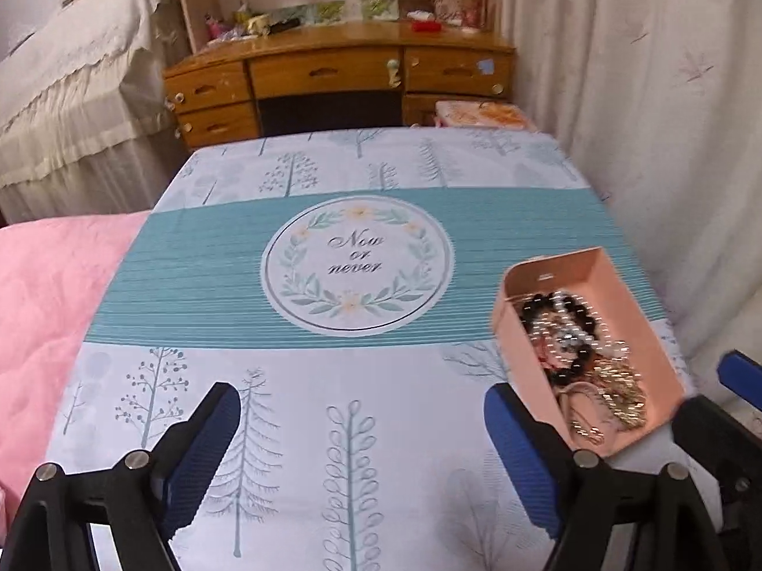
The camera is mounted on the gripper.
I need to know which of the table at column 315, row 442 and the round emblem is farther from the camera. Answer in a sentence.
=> Looking at the table and the round emblem, the one further back is the round emblem.
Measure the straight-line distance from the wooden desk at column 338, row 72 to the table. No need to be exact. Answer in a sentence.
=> The estimated distance from the table to the wooden desk is 43 inches.
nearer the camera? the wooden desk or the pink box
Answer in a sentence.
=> Of the two, the wooden desk and the pink box, the one nearest the camera is the pink box.
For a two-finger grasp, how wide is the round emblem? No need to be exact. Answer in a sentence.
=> The physical width of the round emblem comes out to 8 inches.
